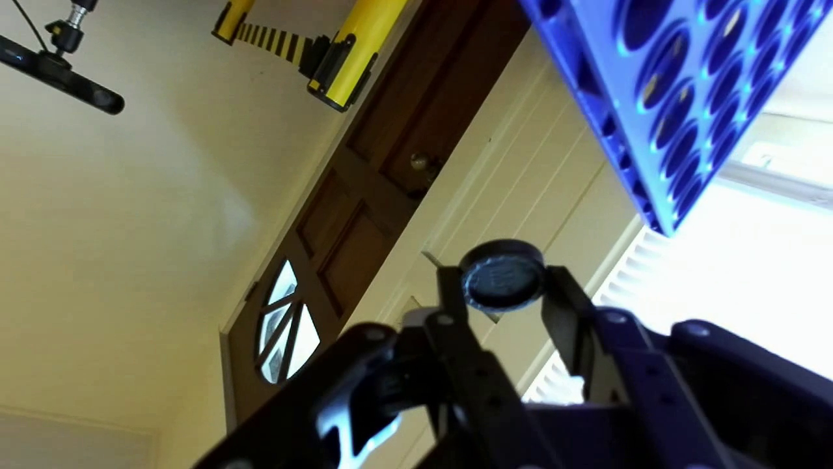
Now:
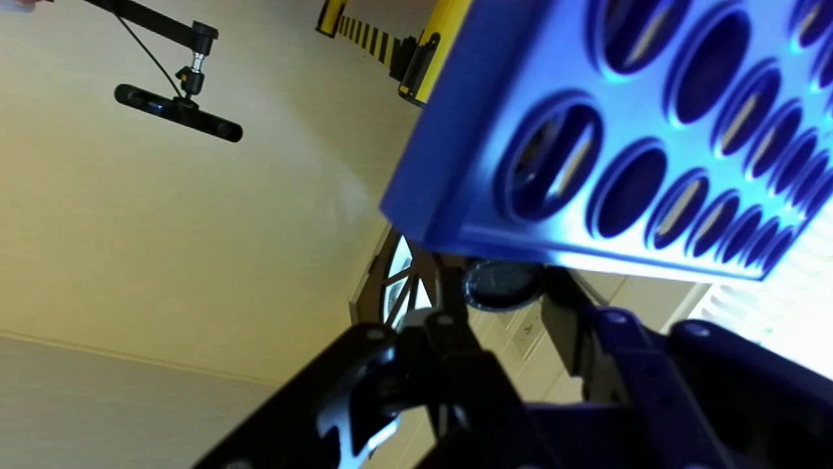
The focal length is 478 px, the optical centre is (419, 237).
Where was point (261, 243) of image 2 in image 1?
[119, 260]
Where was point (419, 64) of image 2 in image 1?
[332, 62]
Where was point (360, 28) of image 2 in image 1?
[265, 33]
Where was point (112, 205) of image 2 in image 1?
out of view
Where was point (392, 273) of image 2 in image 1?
[272, 300]
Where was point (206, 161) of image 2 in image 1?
[60, 160]
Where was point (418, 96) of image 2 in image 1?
[328, 94]
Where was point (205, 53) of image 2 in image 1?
[89, 8]
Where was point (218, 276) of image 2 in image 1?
[58, 296]
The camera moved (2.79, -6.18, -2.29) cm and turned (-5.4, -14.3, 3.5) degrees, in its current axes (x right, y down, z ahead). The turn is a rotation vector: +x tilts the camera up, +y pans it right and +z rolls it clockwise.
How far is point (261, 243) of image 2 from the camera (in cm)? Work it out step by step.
Match in image 1: (119, 260)
Lens distortion: small
Corrected for the turn = (119, 260) rotated by (5.4, 14.3, -3.5) degrees = (266, 228)
Parallax in y = 228 - 243 = -15 px
Pixels from centre = 228 - 237 = -9 px
Depth = (focal length * move down - pixels from centre * move ahead) / parallax = (478 * (-6.18) - (-9) * (-2.29)) / (-15) = (-2954.04 - 20.61) / (-15) = -2974.65 / (-15) = 198.3 cm
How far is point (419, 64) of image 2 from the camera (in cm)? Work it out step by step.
Match in image 1: (332, 62)
Lens distortion: small
Corrected for the turn = (332, 62) rotated by (5.4, 14.3, -3.5) degrees = (439, 14)
Parallax in y = 14 - 64 = -50 px
Pixels from centre = 14 - 237 = -223 px
Depth = (focal length * move down - pixels from centre * move ahead) / parallax = (478 * (-6.18) - (-223) * (-2.29)) / (-50) = (-2954.04 - 510.67) / (-50) = -3464.71 / (-50) = 69.3 cm
